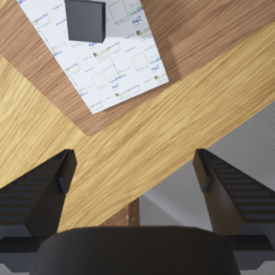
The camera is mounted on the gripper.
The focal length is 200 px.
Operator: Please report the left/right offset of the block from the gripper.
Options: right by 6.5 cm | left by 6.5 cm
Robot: left by 6.5 cm
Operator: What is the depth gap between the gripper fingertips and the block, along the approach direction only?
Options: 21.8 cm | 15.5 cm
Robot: 21.8 cm
